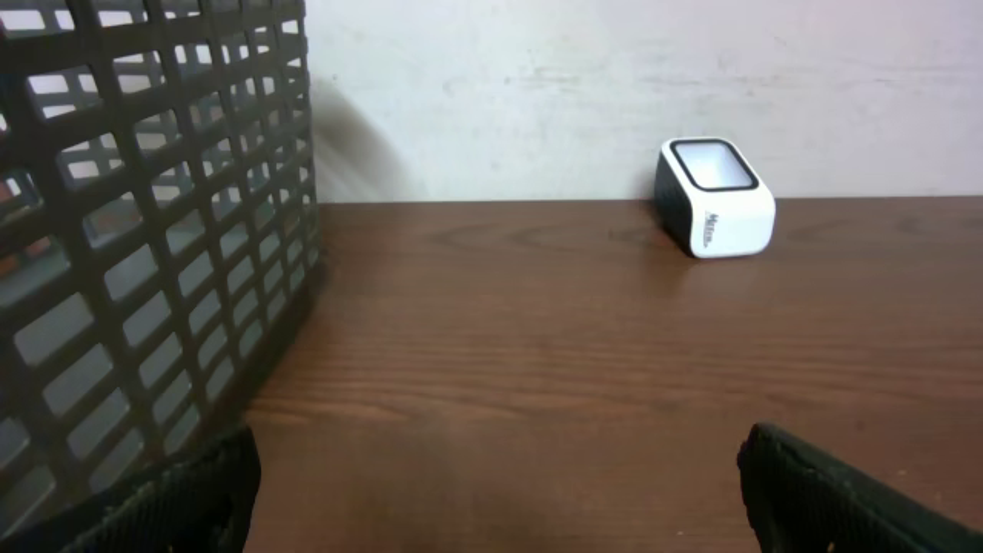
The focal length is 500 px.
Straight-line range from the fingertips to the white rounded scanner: 43.9 cm.
